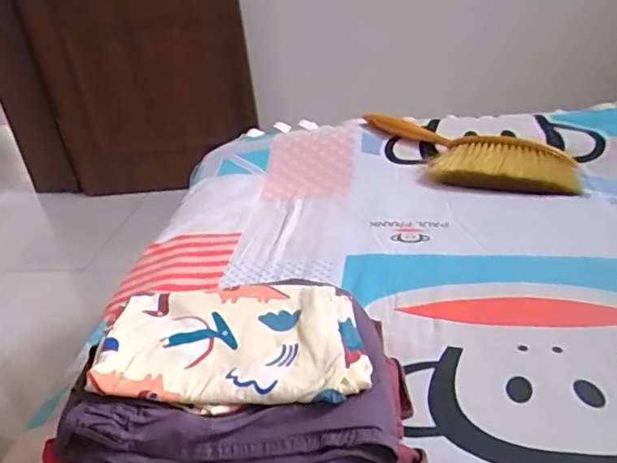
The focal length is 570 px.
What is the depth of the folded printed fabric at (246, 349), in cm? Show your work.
Edges: (84, 384), (369, 359)
Real size across the view ~ 25.6 cm
Apparent size = sqrt((369 - 84)**2 + (384 - 359)**2) = 286 px
Depth = focal length * real size / apparent size = 570 * 25.6 / 286 = 51.0 cm
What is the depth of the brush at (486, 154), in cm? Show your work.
Edges: (371, 126), (575, 161)
Real size across the view ~ 35.7 cm
Apparent size = sqrt((575 - 371)**2 + (161 - 126)**2) = 207 px
Depth = focal length * real size / apparent size = 570 * 35.7 / 207 = 98.3 cm
